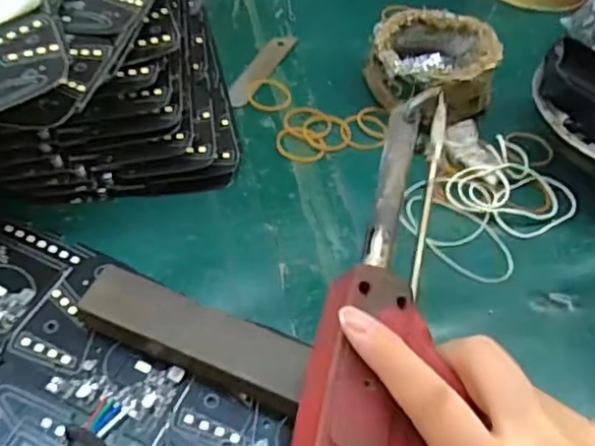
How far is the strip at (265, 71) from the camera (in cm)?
46.6
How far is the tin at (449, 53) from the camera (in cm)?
44.8
